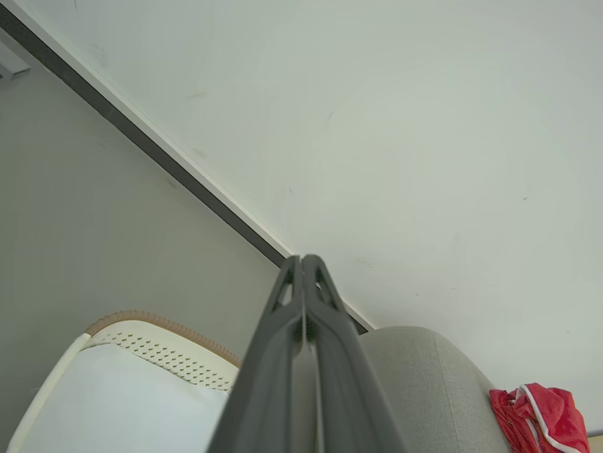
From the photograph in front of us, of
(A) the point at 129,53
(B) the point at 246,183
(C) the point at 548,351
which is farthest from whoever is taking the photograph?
(C) the point at 548,351

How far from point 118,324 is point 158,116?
0.47m

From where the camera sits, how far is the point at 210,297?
0.65 metres

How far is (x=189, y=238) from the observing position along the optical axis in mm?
686

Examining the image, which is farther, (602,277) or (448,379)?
(602,277)

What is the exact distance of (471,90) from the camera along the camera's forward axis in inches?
22.23

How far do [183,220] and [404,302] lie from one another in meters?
0.67

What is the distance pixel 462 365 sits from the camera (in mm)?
612

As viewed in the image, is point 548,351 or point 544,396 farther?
point 548,351

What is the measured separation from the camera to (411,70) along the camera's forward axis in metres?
0.56

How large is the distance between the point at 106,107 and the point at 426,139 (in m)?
0.67

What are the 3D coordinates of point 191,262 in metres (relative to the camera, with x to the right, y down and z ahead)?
(-0.239, 0.078, 0.659)

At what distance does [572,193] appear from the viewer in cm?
65.6

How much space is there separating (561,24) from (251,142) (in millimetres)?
576

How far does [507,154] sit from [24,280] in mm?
867

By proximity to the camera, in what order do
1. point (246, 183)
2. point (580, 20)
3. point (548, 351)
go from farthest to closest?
point (548, 351) > point (246, 183) > point (580, 20)

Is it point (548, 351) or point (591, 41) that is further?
point (548, 351)

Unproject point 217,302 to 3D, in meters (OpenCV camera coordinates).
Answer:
(-0.183, 0.165, 0.656)

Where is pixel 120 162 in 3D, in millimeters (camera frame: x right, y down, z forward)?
(-384, -137, 645)

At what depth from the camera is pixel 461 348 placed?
1.03 meters

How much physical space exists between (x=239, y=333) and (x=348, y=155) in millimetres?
452

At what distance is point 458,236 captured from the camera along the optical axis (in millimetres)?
757

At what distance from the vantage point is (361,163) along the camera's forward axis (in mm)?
672
